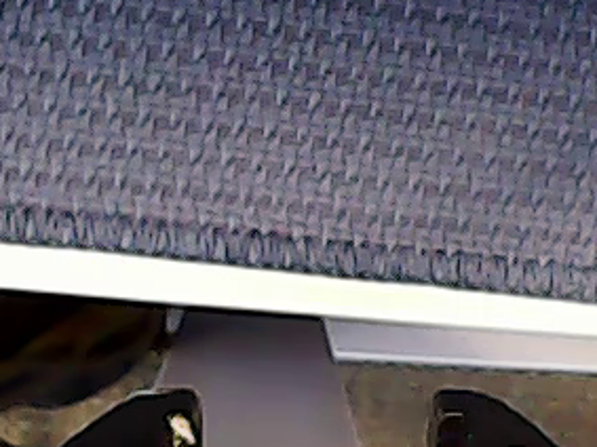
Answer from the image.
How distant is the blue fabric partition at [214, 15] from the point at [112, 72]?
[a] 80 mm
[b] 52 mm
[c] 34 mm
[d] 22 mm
d
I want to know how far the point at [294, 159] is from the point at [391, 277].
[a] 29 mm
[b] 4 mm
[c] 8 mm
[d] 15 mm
a
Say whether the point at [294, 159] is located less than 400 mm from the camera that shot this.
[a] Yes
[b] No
a
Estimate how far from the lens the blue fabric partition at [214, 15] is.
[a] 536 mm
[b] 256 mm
b
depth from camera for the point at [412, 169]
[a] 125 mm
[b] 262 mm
b
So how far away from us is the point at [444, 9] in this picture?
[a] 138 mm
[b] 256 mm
b
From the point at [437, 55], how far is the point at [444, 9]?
9 mm
